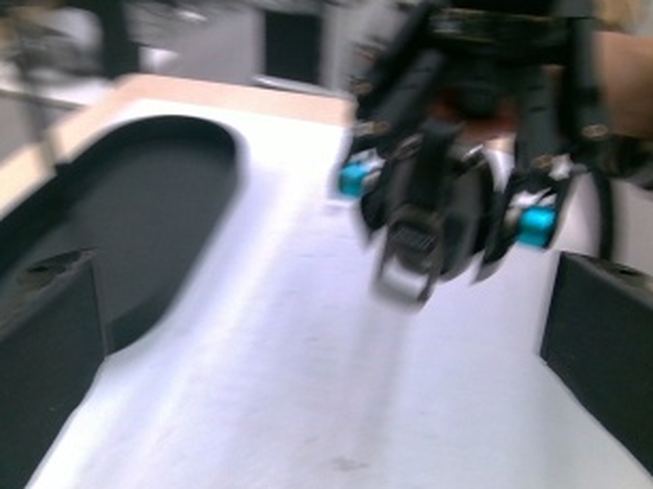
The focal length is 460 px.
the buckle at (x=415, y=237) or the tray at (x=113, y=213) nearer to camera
The buckle.
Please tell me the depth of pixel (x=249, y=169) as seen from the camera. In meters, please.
0.468 m, roughly.
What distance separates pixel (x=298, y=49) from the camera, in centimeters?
Roughly 187.1 cm.
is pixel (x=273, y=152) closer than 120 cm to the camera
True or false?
true
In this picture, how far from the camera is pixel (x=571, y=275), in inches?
3.7 in from the camera.
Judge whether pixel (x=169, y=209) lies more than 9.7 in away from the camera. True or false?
true
